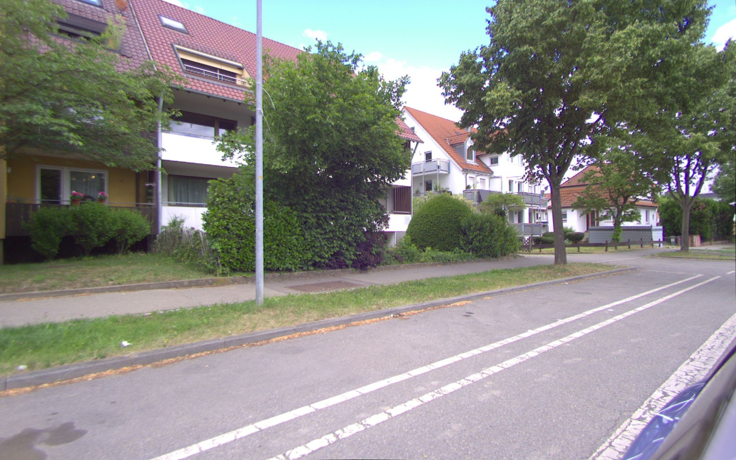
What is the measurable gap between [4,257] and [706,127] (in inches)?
1269

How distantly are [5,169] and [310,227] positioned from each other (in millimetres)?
10021

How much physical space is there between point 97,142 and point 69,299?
500cm

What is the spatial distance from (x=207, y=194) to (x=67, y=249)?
854cm

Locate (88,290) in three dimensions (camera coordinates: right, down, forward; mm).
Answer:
(-5242, 1186, 7259)

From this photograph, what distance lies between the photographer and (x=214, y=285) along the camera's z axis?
872 centimetres

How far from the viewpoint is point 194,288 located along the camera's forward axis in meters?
8.22

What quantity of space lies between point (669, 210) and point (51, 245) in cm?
4933

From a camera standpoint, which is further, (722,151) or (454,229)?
(722,151)

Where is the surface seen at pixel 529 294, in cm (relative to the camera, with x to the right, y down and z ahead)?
(385, 153, 878)

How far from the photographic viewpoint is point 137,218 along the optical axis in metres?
13.2

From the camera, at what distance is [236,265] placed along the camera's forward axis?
9165mm

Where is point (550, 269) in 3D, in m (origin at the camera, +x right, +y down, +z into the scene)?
(6.19, 1.39, 12.57)

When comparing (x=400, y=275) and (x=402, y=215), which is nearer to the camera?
(x=400, y=275)

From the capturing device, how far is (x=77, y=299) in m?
6.77

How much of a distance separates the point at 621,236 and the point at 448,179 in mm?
14105

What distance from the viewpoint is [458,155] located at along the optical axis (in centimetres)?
3359

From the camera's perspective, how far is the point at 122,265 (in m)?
9.80

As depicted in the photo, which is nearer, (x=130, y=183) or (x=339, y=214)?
(x=339, y=214)

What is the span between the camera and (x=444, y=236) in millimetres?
16031

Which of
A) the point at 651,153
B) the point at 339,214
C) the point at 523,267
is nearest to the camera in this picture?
the point at 339,214

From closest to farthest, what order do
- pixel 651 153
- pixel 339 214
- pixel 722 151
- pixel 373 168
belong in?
1. pixel 339 214
2. pixel 373 168
3. pixel 722 151
4. pixel 651 153

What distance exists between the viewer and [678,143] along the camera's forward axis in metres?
21.7
